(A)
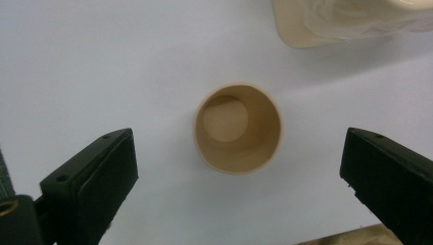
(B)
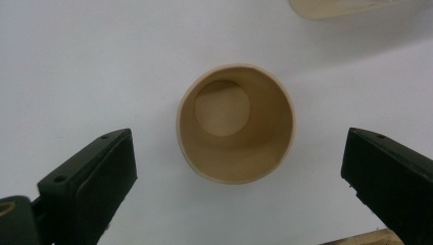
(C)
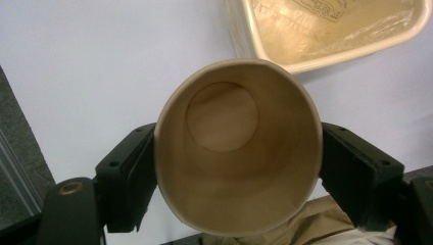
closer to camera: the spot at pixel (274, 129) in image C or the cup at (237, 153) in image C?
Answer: spot at pixel (274, 129) in image C
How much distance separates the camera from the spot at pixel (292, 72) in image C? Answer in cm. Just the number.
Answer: 19.1
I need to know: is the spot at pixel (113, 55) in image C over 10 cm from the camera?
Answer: yep
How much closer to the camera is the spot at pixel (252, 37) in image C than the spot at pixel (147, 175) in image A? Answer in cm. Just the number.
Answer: 7.5
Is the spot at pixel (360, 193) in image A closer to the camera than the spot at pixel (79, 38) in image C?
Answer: yep
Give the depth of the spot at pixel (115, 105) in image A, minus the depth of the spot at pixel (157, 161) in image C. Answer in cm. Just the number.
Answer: 16.0
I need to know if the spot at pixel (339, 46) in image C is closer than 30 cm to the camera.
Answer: yep
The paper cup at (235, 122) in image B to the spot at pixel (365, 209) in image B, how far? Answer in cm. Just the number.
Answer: 18.9
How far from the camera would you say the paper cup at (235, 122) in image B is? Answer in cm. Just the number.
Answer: 21.2
